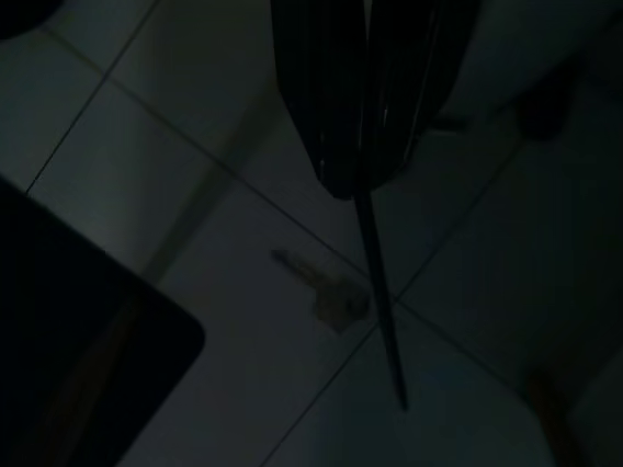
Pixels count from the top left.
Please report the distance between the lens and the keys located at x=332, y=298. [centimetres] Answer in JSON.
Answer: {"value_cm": 73.9}
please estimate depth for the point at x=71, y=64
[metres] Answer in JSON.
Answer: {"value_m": 0.782}
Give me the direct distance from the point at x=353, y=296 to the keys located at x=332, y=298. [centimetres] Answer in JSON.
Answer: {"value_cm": 3.5}
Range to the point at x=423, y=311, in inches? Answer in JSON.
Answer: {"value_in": 28.5}
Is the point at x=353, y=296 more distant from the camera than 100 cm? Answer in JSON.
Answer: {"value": false}
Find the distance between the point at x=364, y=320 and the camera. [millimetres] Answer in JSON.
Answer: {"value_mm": 743}
